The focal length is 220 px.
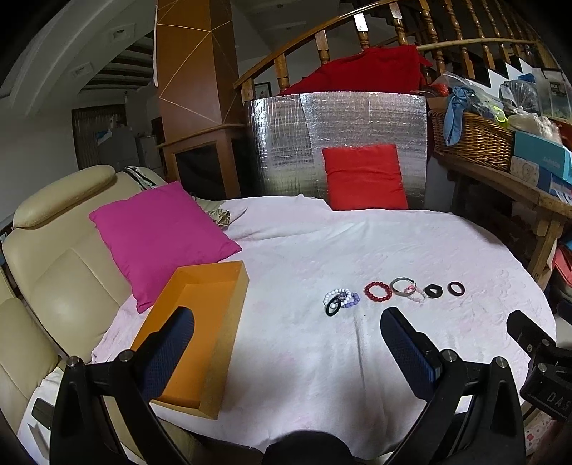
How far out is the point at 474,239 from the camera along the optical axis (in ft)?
1.910

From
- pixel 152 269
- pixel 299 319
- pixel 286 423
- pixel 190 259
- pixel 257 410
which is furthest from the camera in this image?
pixel 190 259

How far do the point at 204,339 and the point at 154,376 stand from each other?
1.286 feet

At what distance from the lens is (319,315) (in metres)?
0.437

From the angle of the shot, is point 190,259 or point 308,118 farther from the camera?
point 308,118

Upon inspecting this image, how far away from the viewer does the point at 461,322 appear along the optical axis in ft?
1.079

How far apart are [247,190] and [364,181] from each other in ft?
2.127

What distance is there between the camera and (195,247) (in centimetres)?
63.7

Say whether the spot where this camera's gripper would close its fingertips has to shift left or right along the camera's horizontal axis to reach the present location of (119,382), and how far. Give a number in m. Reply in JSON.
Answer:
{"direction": "left", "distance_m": 0.056}

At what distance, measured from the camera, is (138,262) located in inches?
20.16

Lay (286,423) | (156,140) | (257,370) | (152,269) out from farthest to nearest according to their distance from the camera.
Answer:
(156,140), (152,269), (257,370), (286,423)

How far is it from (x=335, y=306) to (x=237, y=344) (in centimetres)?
22.0

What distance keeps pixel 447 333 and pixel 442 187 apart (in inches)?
44.52

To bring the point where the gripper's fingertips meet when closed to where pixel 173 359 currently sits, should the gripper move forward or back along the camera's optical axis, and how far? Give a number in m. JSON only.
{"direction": "back", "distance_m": 0.050}

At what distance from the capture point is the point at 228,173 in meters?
1.070

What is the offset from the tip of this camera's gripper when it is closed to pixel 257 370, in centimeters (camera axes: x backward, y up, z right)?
(-21.1, -18.5, -4.9)

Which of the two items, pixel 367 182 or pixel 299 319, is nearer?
pixel 299 319

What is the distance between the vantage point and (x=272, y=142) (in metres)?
1.153

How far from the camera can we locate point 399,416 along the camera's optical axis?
0.737 ft

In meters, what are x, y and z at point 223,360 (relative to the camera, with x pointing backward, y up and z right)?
(-0.340, -0.203, -0.109)

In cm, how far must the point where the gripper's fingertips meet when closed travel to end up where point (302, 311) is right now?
34.4

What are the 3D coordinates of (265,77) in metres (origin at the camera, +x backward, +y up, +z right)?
(-3.549, 3.469, -0.416)

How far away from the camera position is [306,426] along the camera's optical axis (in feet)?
0.805

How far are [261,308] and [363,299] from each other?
0.746 ft

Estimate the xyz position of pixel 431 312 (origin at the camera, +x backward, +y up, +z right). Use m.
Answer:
(-0.375, -0.142, 0.309)

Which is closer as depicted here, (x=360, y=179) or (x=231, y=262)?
(x=231, y=262)

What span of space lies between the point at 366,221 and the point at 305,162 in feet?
1.859
